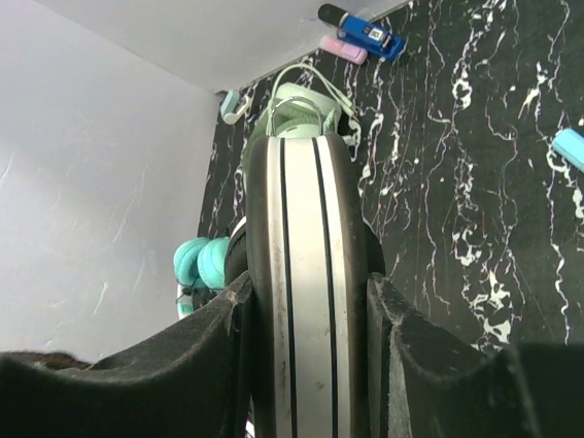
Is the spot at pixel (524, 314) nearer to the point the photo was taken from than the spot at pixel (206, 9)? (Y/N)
Y

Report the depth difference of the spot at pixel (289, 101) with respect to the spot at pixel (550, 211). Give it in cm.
21 cm

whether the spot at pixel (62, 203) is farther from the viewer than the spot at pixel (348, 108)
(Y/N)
Y

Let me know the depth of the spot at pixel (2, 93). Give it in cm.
75 cm

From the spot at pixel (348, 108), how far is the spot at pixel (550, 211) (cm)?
33 cm

